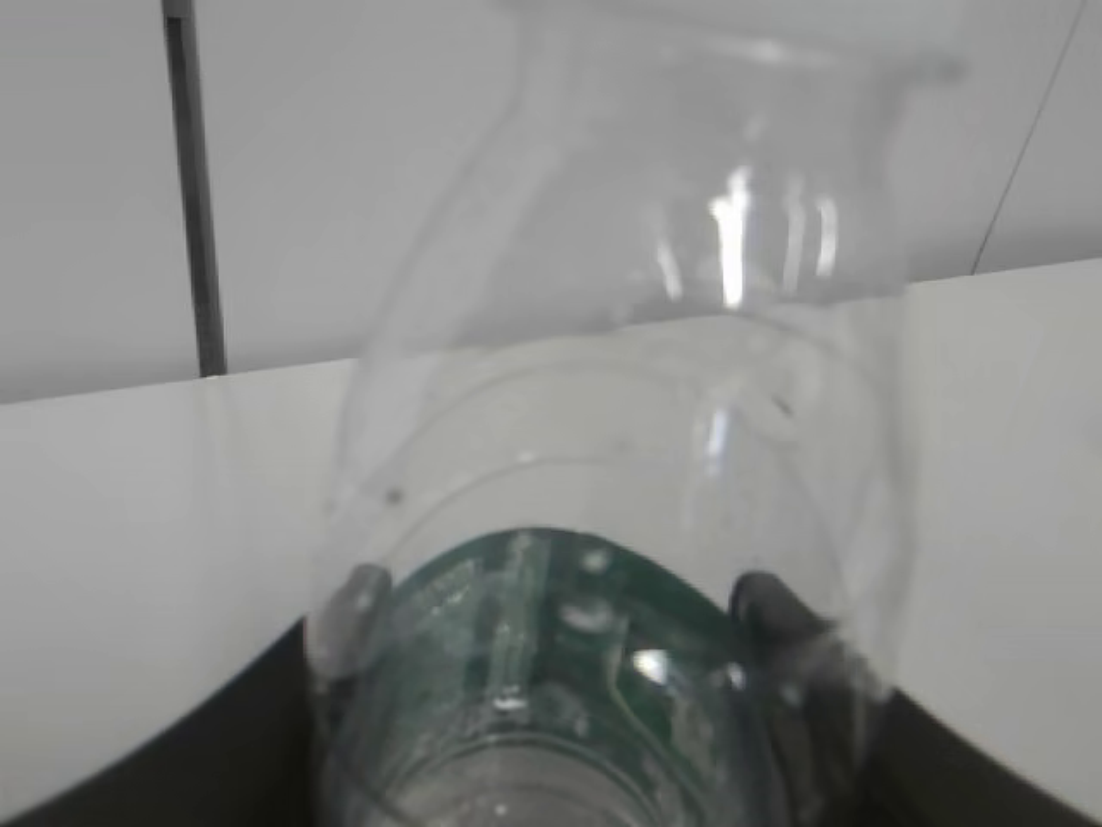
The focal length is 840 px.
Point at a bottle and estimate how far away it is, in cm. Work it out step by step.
Pixel: (622, 409)
Edges: (351, 390), (901, 432)
Apparent span = √((901 - 351)² + (432 - 390)²) = 552 px
Physical span ≈ 19.8 cm
Depth = focal length · physical span / apparent span = 840 · 19.8 / 552 = 30.1 cm
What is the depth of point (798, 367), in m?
0.35
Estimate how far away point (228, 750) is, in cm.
7.4
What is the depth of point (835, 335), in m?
0.38
